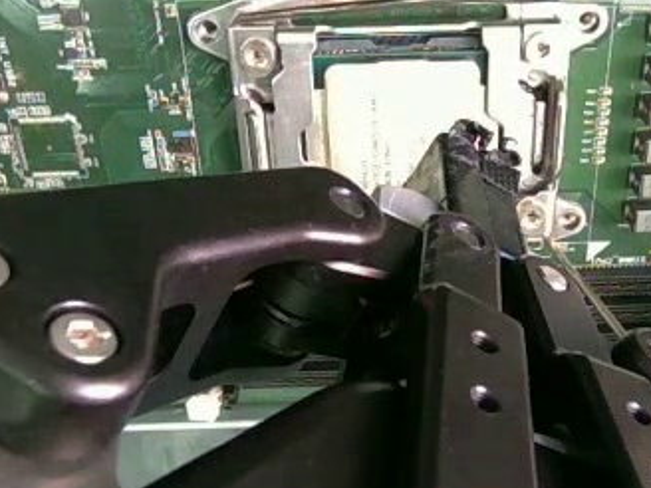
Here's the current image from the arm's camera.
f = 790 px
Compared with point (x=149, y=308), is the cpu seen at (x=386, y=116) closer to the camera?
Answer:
no
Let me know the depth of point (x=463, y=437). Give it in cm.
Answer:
The range from the camera to point (x=463, y=437) is 7.6 cm.
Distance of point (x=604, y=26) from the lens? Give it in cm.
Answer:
Point (x=604, y=26) lies at roughly 18.8 cm from the camera.
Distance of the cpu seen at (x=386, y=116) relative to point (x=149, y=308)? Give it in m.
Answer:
As the crow flies, point (x=149, y=308) to the cpu seen at (x=386, y=116) is 0.125 m.
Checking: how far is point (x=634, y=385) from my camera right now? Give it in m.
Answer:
The depth of point (x=634, y=385) is 0.097 m.
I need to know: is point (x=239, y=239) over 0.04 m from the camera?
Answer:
yes
